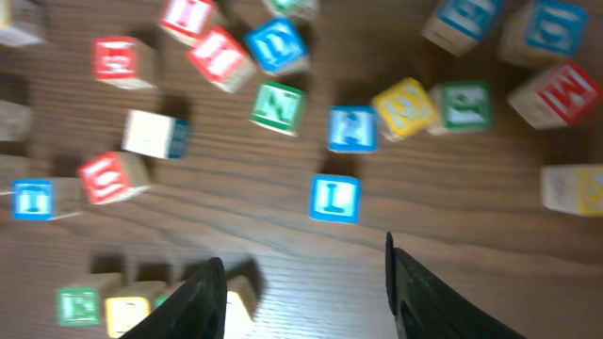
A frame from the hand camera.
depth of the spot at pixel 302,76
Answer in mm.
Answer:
235 mm
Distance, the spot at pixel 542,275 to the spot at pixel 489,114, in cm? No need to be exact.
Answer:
13 cm
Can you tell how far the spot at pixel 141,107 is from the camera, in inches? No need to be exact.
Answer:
10 in
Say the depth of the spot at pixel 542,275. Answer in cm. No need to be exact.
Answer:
22 cm
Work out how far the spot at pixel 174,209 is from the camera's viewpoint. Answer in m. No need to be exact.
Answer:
0.25 m
